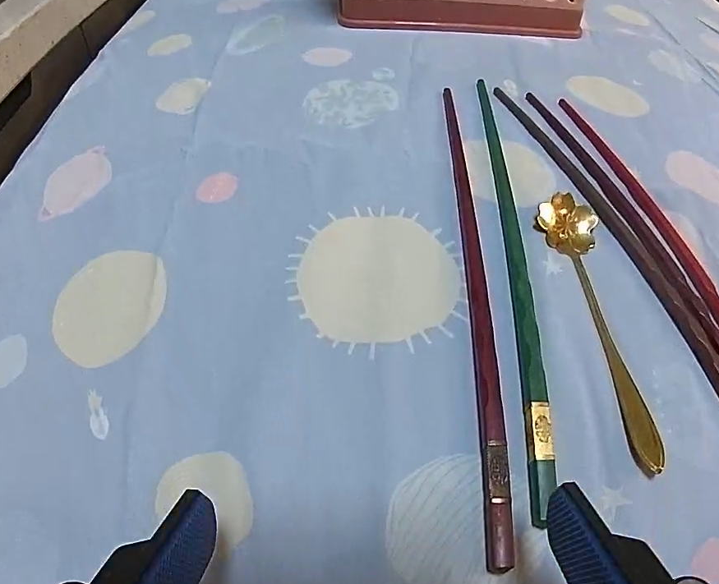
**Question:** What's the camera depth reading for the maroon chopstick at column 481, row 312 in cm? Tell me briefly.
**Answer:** The z-distance from the camera to the maroon chopstick at column 481, row 312 is 17.5 cm.

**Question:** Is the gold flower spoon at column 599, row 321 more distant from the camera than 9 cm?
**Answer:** Yes

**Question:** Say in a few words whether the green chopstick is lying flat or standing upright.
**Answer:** Lying flat

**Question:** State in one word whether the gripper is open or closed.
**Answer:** Open

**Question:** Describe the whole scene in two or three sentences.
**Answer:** A table is covered with a light blue cloth printed with planets, stars and other rounded shapes in cream and pink. On the right lie five chopsticks in dark red, green, brown and red tones, along with a gold spoon that has a flower-shaped bowl. The base of a reddish-pink object is visible at the top, and two dark gripper fingers show at the bottom.

